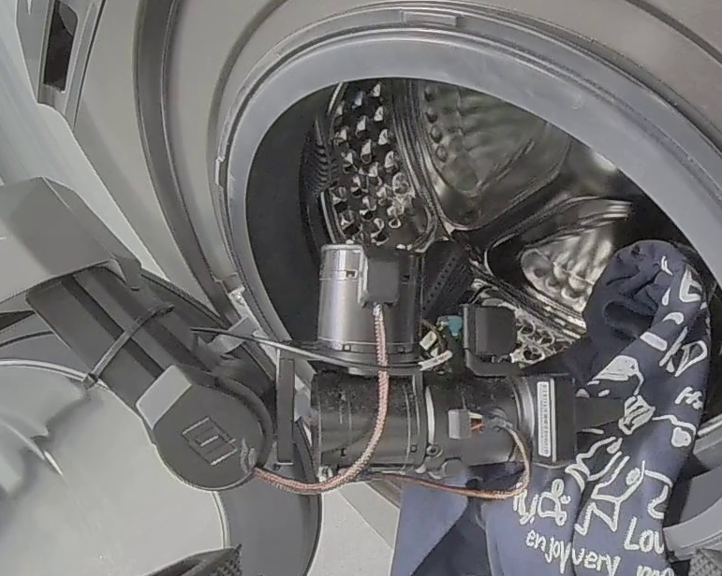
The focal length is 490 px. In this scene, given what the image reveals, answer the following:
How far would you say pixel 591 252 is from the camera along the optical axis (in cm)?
48.3

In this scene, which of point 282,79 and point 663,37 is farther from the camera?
point 282,79

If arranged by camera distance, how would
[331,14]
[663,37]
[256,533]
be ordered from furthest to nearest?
[256,533] → [331,14] → [663,37]

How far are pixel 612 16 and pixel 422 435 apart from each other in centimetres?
18.6

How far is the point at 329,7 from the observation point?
0.526 feet

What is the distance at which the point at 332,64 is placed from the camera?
0.17m

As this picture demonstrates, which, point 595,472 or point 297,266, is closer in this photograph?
point 595,472

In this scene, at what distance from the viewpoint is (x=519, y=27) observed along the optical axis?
4.65 inches

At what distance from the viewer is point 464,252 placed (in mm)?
578

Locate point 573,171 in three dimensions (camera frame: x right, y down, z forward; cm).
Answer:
(19.8, -11.3, 42.5)

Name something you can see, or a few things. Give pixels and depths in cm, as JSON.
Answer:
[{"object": "hanging shirt", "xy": [624, 568], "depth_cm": 21.3}]

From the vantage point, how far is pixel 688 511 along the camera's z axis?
0.20 meters

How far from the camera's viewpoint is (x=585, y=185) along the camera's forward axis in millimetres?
429

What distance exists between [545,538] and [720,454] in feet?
0.37

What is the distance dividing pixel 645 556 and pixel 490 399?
0.12 metres

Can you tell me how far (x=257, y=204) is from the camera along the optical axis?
0.890 feet

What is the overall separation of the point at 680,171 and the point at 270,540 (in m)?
0.41

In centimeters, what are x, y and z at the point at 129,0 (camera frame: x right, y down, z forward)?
(-12.0, -14.2, 21.8)
